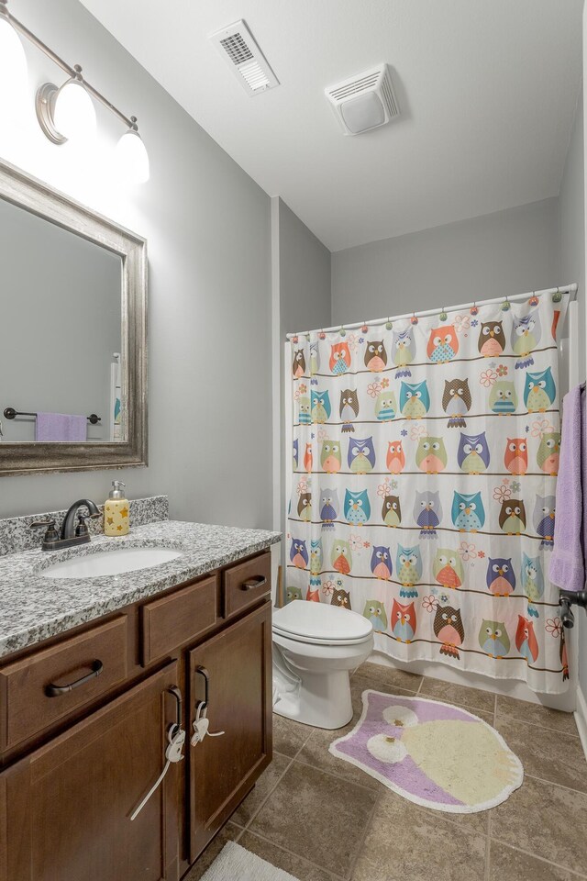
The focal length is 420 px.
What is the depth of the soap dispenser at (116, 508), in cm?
135.4
